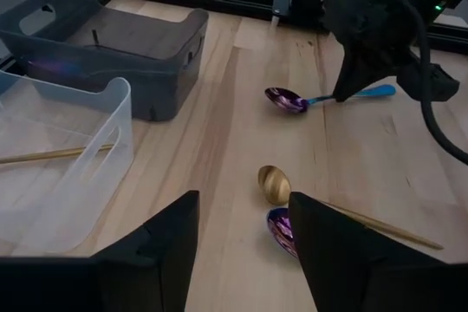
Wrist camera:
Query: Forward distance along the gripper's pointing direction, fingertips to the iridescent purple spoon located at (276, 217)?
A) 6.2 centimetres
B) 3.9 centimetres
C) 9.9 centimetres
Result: C
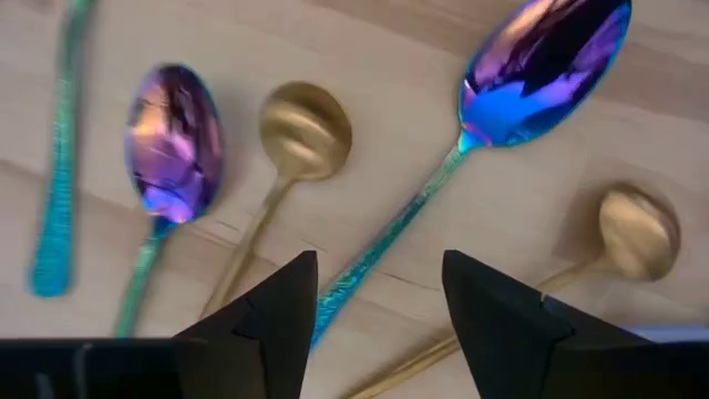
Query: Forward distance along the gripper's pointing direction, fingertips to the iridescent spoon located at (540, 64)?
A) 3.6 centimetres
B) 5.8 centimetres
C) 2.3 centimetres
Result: A
